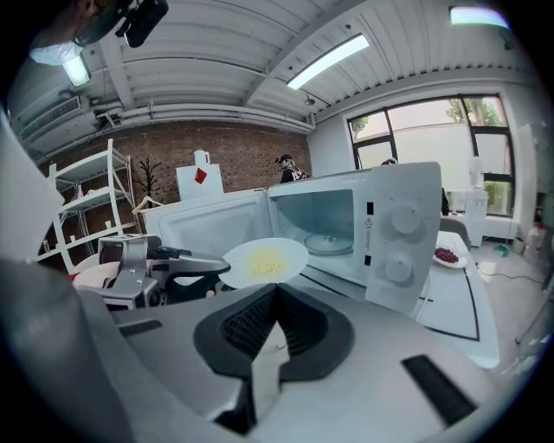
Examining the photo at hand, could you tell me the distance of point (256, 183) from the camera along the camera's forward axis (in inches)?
95.93

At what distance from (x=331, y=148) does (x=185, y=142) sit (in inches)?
116.01

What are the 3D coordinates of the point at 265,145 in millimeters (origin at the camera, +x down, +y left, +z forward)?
(-1505, 243, 2466)

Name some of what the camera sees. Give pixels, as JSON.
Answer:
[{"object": "table", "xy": [450, 304]}, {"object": "plate", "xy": [264, 260]}]

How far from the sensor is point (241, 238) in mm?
371

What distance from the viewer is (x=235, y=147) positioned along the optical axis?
6.968 ft

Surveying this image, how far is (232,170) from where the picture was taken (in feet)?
7.048

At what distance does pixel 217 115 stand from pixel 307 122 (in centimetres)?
213.8

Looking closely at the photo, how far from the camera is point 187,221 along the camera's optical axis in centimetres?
26.4

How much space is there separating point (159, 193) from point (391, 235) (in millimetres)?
2361

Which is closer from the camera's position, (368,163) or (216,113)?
(216,113)

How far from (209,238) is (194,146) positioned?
2206mm

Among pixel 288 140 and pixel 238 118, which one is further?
pixel 288 140

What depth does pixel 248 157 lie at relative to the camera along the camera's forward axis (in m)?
2.286

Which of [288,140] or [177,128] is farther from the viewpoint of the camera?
[288,140]

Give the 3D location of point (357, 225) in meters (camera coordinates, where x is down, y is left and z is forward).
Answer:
(0.011, -0.140, 0.205)

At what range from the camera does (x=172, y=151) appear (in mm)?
1554

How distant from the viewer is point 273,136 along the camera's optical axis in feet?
8.404
